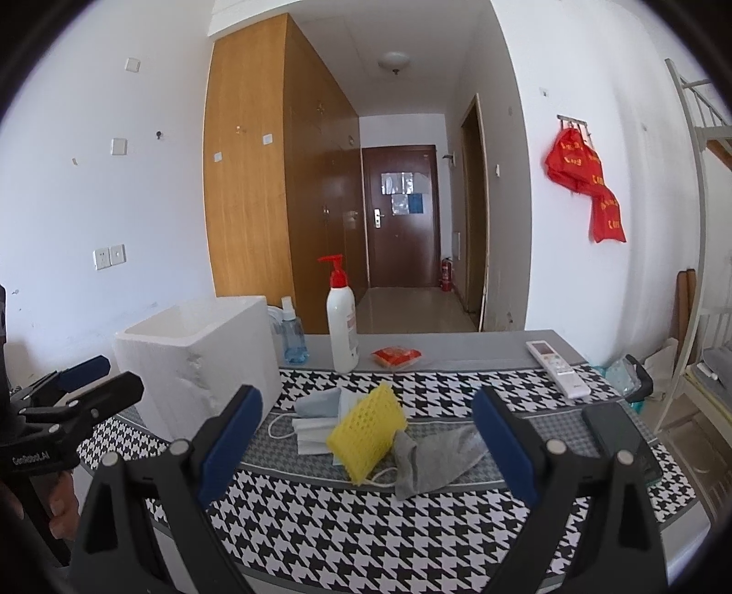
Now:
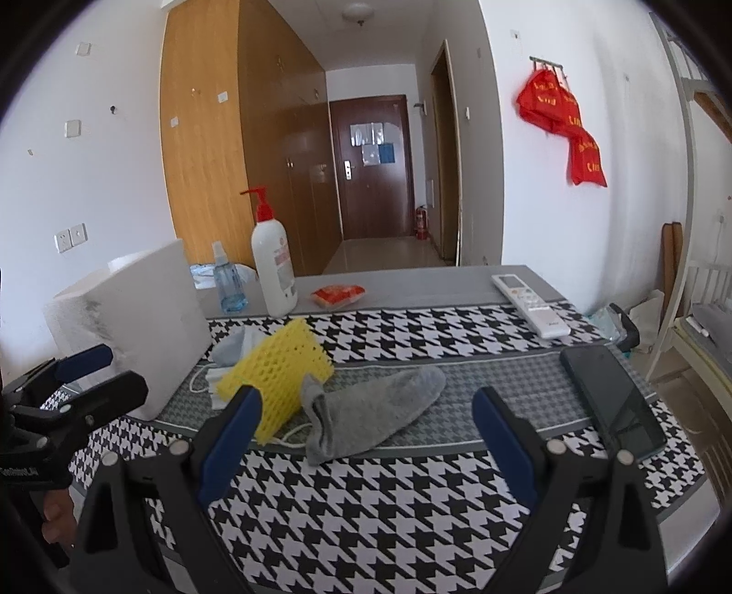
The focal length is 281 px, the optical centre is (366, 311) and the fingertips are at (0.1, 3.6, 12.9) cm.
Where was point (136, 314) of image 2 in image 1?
[229, 367]
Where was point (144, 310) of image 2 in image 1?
[235, 362]
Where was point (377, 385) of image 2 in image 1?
[444, 438]
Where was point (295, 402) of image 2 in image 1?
[383, 451]
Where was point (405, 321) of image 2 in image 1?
[457, 383]
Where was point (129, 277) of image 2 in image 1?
[227, 333]
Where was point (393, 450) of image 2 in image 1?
[461, 486]
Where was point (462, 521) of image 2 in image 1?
[514, 533]
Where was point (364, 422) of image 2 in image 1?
[438, 466]
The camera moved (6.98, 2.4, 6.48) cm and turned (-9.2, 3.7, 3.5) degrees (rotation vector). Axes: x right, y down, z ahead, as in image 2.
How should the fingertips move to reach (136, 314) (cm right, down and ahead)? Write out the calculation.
Match in image 1: (229, 367)
Lens distortion: too large to triangulate
Depth by eye ≈ 22.0 cm
Right of the camera ≈ -24.1 cm
Down from the camera ≈ 0.4 cm
From the fingertips = (right, down, depth) - fingertips = (-24.1, 0.4, 22.0) - (0.1, 3.6, 12.9) = (-24.2, -3.2, 9.1) cm
Would closing now pinch that exact spot? no
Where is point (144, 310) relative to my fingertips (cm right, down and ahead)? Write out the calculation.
Match in image 1: (235, 362)
Lens distortion: too large to triangulate
Depth by eye ≈ 23.3 cm
Right of the camera ≈ -24.0 cm
Down from the camera ≈ -0.1 cm
From the fingertips = (right, down, depth) - fingertips = (-24.0, -0.1, 23.3) - (0.1, 3.6, 12.9) = (-24.1, -3.7, 10.4) cm
Would closing now pinch that exact spot? no
